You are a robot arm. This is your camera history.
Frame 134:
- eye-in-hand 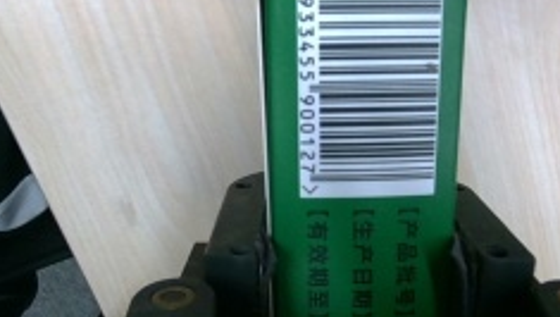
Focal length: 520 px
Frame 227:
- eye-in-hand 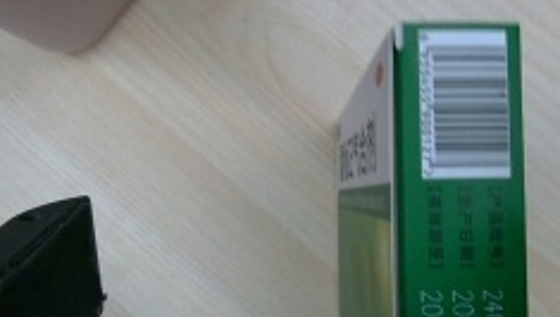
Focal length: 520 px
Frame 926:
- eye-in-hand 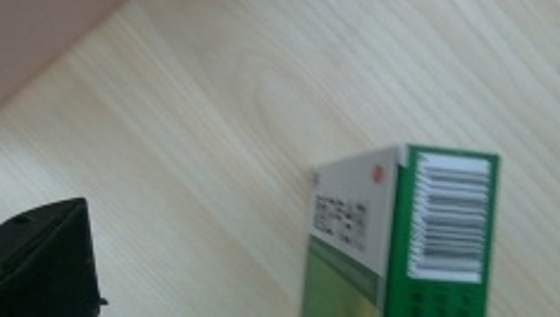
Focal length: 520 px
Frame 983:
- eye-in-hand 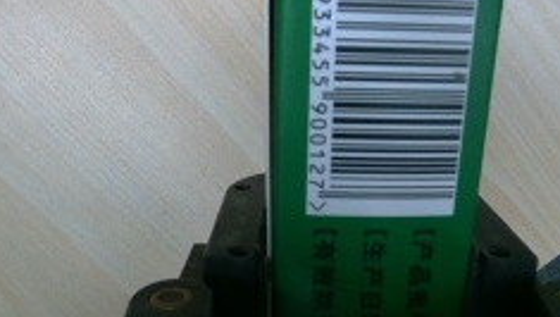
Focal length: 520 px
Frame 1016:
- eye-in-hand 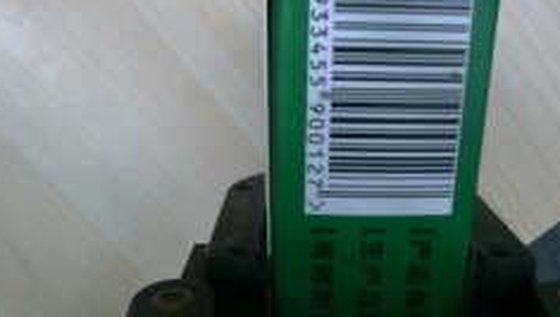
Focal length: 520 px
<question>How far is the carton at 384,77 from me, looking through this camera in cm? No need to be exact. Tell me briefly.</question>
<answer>Roughly 7 cm.</answer>
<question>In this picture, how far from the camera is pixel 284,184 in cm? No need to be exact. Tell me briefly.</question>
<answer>Depth: 7 cm.</answer>
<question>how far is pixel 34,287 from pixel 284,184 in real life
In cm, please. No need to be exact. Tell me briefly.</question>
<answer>Just about 22 cm.</answer>
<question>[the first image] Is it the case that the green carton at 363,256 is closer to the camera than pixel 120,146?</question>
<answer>yes</answer>
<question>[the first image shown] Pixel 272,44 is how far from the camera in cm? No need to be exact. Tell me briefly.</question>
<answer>I'd say 8 cm.</answer>
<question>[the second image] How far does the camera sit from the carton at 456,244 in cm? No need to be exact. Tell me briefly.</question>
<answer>About 10 cm.</answer>
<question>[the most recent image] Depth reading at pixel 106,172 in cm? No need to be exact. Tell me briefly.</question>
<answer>Looks like 23 cm.</answer>
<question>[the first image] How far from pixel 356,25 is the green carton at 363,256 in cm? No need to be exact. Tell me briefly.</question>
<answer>That's roughly 4 cm.</answer>
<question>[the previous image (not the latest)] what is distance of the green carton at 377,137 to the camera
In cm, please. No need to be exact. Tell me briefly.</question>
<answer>I'd say 7 cm.</answer>
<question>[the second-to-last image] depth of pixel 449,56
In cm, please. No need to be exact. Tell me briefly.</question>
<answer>It's 7 cm away.</answer>
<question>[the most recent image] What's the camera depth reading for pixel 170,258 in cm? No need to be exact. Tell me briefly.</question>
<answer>Maybe 24 cm.</answer>
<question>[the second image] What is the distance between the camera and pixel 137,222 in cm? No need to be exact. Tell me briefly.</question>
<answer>25 cm.</answer>
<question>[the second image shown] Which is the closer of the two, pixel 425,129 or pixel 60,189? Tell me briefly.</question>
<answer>Looks like pixel 425,129.</answer>
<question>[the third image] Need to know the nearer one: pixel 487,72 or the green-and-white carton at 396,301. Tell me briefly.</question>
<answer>The green-and-white carton at 396,301 is nearer the lens.</answer>
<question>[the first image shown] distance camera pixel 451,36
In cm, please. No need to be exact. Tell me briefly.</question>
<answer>Roughly 8 cm from the viewpoint.</answer>
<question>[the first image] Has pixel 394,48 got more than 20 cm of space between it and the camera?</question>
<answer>no</answer>
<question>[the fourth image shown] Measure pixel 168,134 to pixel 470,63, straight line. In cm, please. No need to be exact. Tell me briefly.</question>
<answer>Around 15 cm, point to point.</answer>
